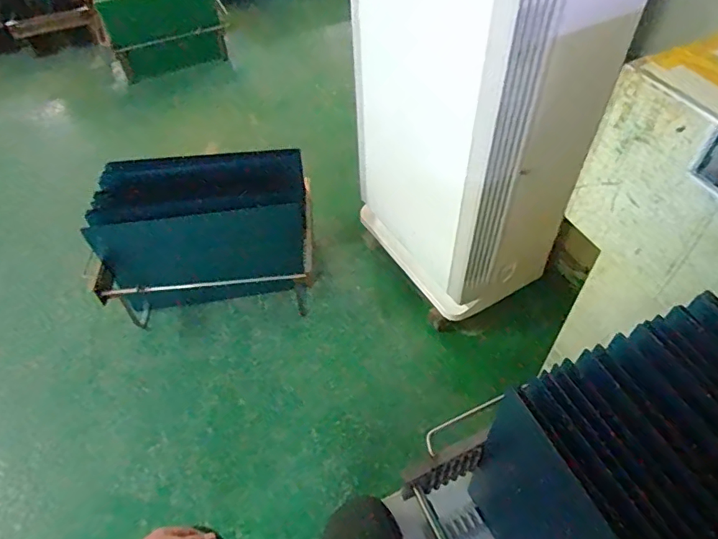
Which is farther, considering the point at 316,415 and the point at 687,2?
the point at 316,415

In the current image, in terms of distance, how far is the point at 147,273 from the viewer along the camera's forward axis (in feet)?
5.051

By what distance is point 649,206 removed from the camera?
68.2cm

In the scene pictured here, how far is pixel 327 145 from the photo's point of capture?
273.7 centimetres

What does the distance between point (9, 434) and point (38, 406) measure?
0.100 meters

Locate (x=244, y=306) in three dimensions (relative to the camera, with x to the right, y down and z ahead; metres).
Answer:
(-0.405, 0.132, 1.763)

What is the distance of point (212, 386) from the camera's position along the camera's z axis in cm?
157.0

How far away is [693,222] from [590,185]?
0.557 ft

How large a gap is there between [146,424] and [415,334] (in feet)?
2.894

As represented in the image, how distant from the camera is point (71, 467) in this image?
1395mm

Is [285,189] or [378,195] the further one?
[378,195]

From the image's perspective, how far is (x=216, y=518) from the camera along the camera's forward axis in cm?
130.7

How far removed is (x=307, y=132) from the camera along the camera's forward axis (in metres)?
2.633

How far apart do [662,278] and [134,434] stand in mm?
1411

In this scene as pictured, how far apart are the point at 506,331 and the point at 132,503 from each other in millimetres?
1166

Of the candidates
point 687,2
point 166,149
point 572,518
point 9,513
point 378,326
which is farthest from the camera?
point 166,149

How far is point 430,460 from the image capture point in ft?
2.170

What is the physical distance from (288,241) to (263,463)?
687mm

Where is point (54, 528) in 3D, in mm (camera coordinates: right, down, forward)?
(-777, 659, 1270)

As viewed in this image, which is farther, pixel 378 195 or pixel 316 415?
pixel 378 195

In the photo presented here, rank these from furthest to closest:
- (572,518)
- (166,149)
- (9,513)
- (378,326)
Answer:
1. (166,149)
2. (378,326)
3. (9,513)
4. (572,518)

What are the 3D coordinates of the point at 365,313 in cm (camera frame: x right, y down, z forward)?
(2.4, 15.7, 177.6)

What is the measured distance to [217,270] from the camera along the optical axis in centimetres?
162.2
